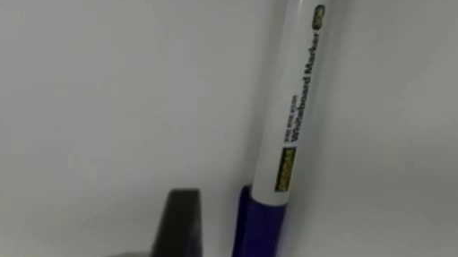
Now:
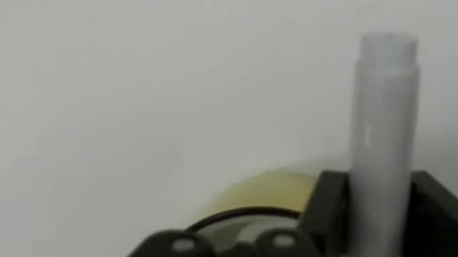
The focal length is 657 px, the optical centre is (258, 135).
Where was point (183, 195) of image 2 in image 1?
out of view
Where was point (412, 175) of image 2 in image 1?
on the gripper
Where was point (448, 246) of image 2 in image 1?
on the gripper
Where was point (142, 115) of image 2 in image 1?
out of view
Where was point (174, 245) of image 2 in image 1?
on the gripper
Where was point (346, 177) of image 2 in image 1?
on the gripper
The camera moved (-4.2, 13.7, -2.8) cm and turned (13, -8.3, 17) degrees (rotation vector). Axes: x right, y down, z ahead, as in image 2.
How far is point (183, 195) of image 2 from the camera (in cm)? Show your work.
In image 1: out of view, so can't triangulate
Depth by eye ≈ 31.5 cm
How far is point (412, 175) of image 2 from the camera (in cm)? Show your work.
In image 1: it moves with the camera, so can't triangulate
Depth by eye ≈ 16.2 cm
